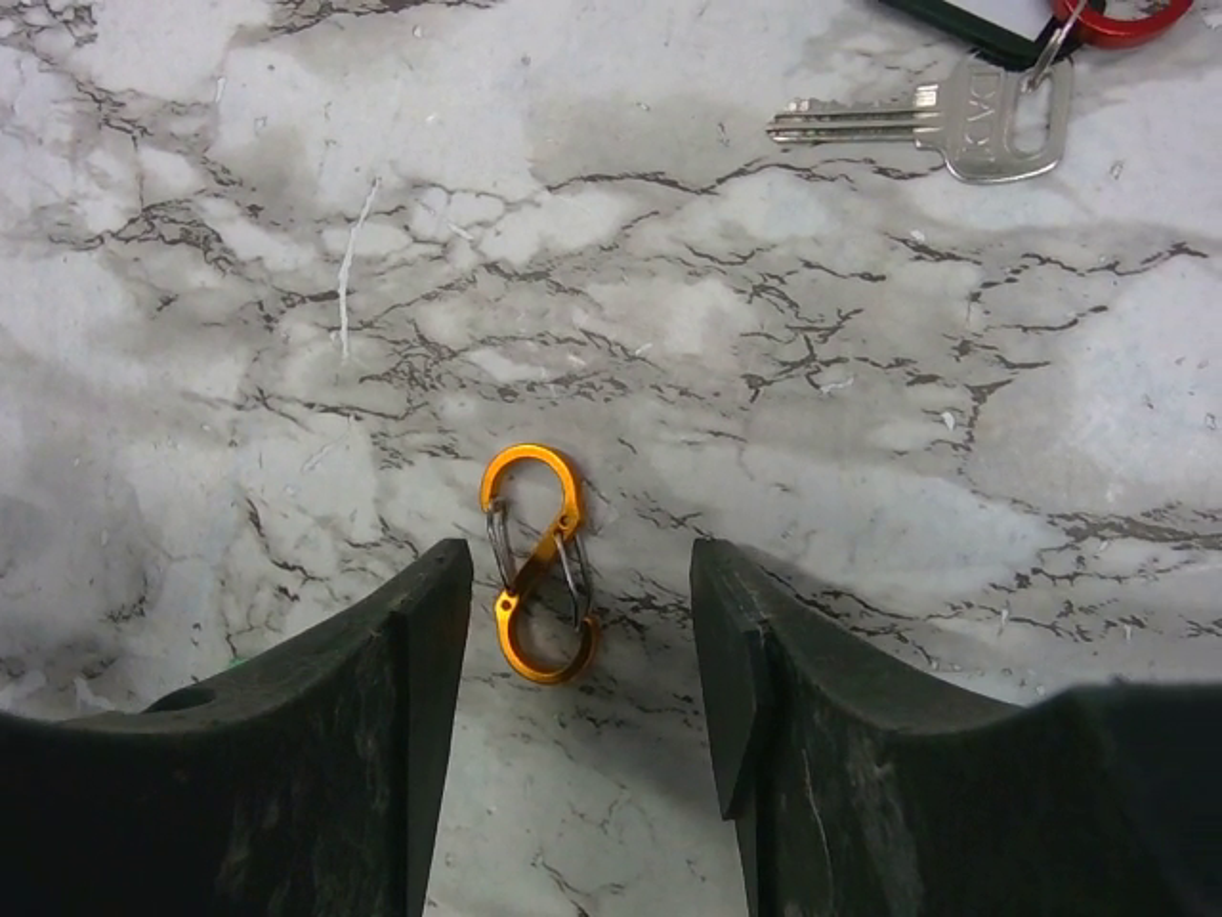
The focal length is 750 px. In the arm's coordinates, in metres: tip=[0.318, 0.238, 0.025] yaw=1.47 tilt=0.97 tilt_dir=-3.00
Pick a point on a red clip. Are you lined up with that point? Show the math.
Red clip: pixel (1127, 37)
Where the gripper would land if lowered straight down: (600, 550)
Error right in the image ≈ 0.098 m
Error up in the image ≈ 0.088 m
Image right, in the arm's axes = (cos(yaw), sin(yaw)) = (cos(1.47), sin(1.47)) = (0.101, 0.995)
Image up, in the arm's axes = (-sin(yaw), cos(yaw)) = (-0.995, 0.101)
Move = error right × image right + error up × image up = 0.098 × (0.101, 0.995) + 0.088 × (-0.995, 0.101) = (-0.078, 0.106) m
New position = tip + move = (0.318, 0.238) + (-0.078, 0.106) = (0.240, 0.344) m
Distance to move = √((-0.078)² + 0.106²) = 0.132 m
Lined up (within 0.02 m)? 0.132 ≥ 0.02, so no
